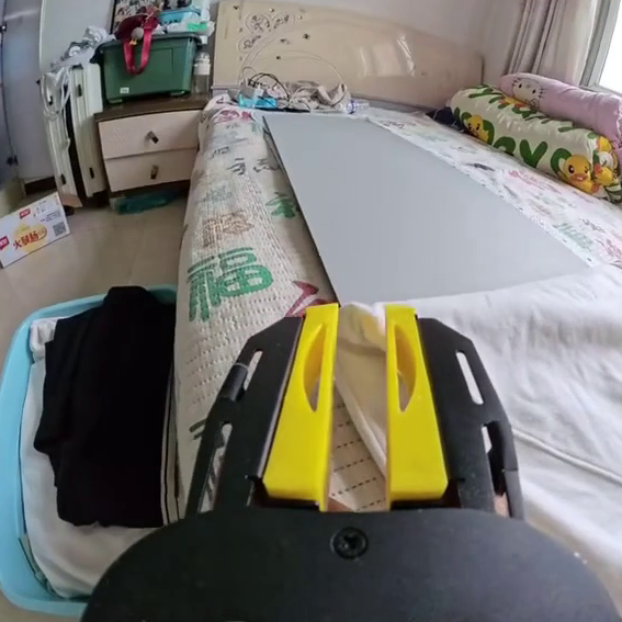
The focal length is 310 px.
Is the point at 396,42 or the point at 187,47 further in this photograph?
the point at 396,42

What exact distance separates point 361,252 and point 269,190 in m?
0.32

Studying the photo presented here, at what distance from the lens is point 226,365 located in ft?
0.99

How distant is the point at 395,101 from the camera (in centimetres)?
230.8

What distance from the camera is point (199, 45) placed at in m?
1.60

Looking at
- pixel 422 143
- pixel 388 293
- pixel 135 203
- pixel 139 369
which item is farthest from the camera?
pixel 135 203

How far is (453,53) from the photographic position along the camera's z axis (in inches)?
82.16

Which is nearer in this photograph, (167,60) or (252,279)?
(252,279)

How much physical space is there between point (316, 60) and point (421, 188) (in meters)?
2.13

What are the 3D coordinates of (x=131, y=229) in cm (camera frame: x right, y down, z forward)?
(-109.9, -47.1, 166.4)

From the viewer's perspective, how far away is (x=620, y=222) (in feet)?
2.90

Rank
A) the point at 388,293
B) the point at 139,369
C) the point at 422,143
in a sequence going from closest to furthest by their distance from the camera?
the point at 388,293, the point at 139,369, the point at 422,143

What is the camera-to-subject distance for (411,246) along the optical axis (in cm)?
46.1

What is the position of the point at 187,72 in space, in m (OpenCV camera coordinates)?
(-0.884, -1.544, 1.594)

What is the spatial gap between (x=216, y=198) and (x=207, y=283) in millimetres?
309

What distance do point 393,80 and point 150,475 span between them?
3053mm

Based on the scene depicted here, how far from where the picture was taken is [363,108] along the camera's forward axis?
1.75m

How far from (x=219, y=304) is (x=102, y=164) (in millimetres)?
1963

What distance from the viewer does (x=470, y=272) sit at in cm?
41.6

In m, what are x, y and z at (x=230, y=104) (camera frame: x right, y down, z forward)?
(-0.497, -1.166, 1.508)

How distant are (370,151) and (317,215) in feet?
1.83

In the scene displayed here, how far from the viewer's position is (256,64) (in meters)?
1.87

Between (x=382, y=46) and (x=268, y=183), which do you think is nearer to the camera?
(x=268, y=183)
